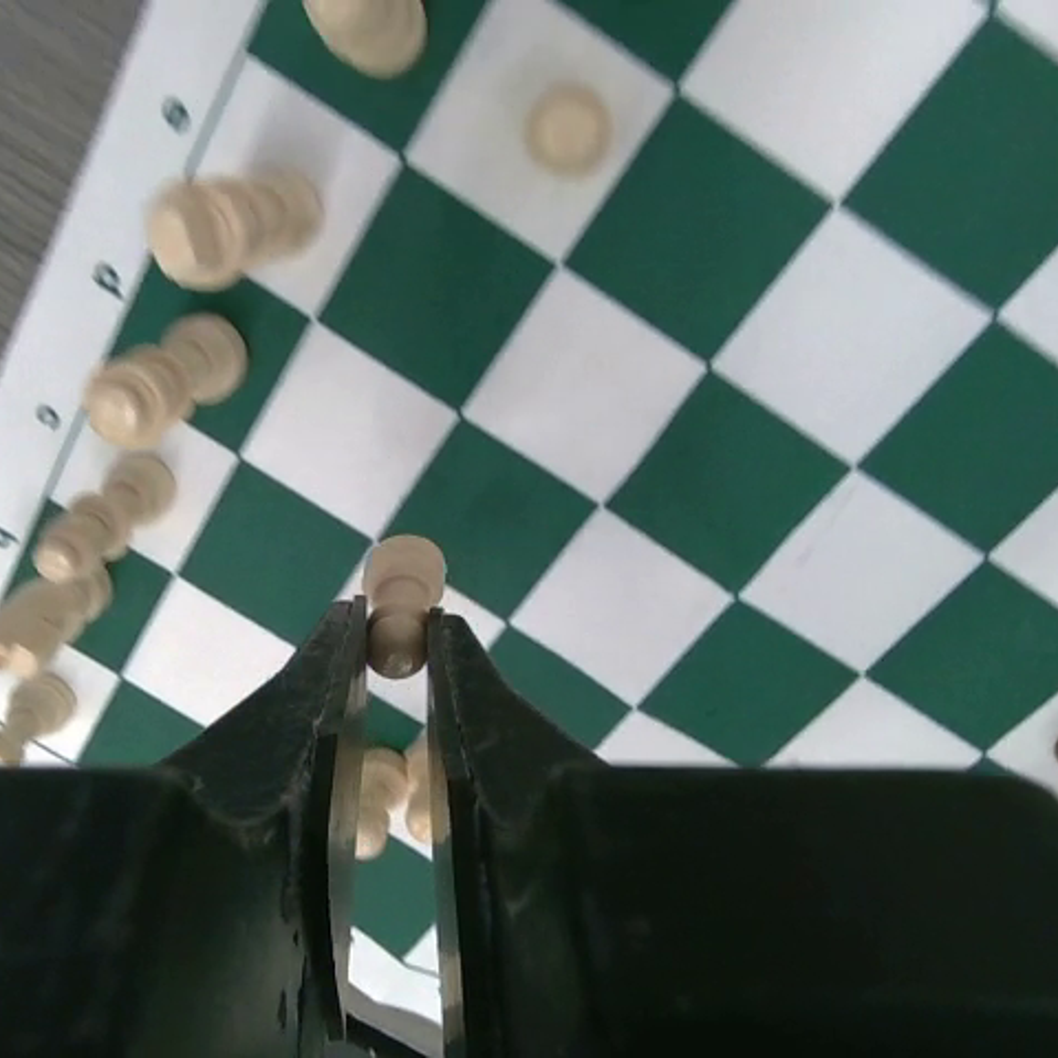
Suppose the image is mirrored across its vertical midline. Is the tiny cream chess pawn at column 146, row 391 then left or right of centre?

Right.

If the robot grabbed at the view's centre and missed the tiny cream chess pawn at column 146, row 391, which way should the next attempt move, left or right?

Left.

